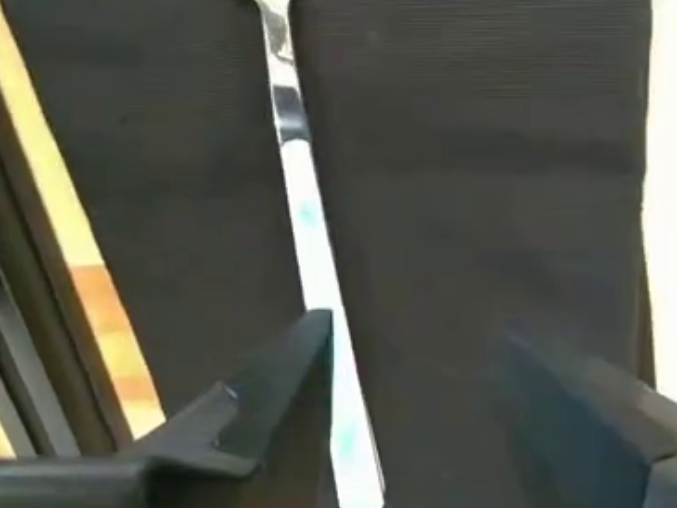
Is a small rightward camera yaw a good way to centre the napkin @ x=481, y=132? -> yes
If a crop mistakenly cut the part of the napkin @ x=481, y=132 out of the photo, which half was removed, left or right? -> right
